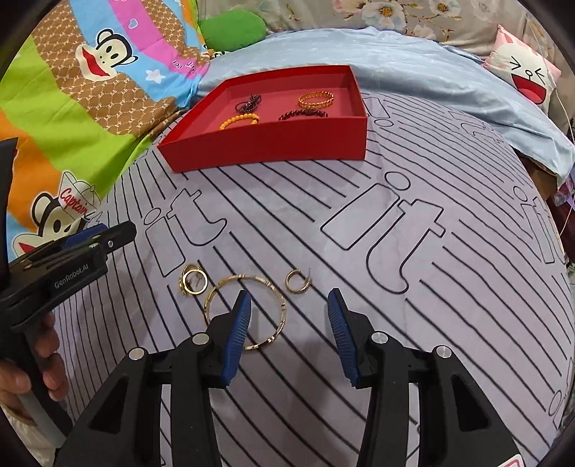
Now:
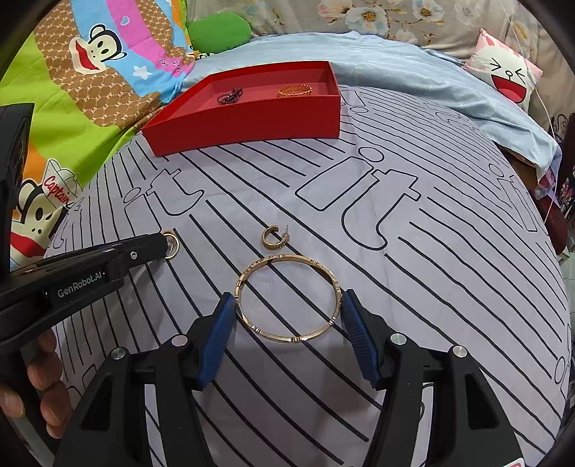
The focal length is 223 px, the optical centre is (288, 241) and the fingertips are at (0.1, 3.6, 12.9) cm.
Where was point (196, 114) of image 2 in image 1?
[213, 133]
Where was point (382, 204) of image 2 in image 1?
[407, 241]
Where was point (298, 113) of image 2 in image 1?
[322, 135]
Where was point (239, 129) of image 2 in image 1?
[261, 149]
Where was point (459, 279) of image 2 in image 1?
[473, 322]
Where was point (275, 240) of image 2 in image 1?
[299, 284]
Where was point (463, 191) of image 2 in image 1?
[486, 223]
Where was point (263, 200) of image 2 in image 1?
[288, 236]
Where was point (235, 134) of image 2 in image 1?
[256, 154]
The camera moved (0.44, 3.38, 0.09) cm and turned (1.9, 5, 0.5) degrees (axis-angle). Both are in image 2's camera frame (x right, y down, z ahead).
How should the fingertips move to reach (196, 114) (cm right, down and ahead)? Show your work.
Match in image 1: (213, 133)
Lens distortion: too large to triangulate
Depth by eye ≈ 19.6 cm
Right of the camera ≈ -9.9 cm
Down from the camera ≈ -13.7 cm
From the fingertips = (right, down, depth) − fingertips = (-9.9, -13.7, 19.6) − (0.1, 3.6, 12.9) = (-10.0, -17.3, 6.7) cm
Would closing now pinch that exact spot? no
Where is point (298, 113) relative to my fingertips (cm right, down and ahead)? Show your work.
Match in image 1: (322, 135)
Lens distortion: too large to triangulate
Depth by eye ≈ 19.5 cm
Right of the camera ≈ 1.0 cm
Down from the camera ≈ -12.8 cm
From the fingertips = (right, down, depth) − fingertips = (1.0, -12.8, 19.5) − (0.1, 3.6, 12.9) = (0.9, -16.4, 6.6) cm
Would closing now pinch that exact spot? no
